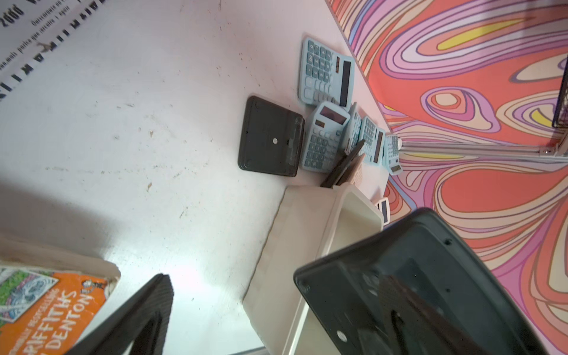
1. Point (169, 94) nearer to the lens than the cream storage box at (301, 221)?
yes
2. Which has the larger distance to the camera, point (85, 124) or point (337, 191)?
point (337, 191)
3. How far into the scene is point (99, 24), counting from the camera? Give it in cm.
20.5
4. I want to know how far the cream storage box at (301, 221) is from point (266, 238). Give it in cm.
9.7
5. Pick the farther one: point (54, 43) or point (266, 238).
point (266, 238)
